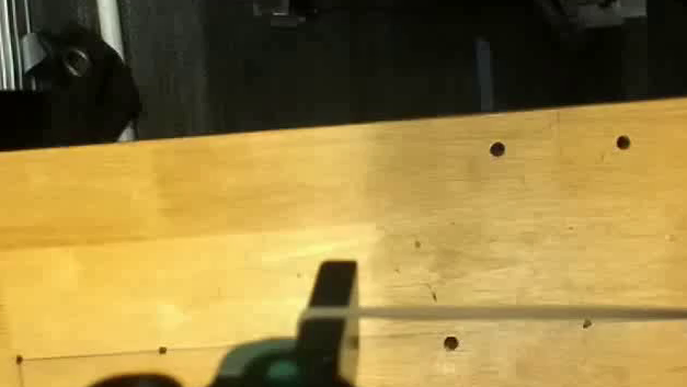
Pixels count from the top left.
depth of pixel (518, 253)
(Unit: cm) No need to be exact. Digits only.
52
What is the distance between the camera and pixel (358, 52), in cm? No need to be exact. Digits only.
127
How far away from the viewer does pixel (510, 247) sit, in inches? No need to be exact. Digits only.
20
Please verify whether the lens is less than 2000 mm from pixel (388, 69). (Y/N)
Y
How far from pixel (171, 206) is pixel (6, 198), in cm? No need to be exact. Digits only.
11
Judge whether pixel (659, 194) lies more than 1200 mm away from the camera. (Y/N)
N
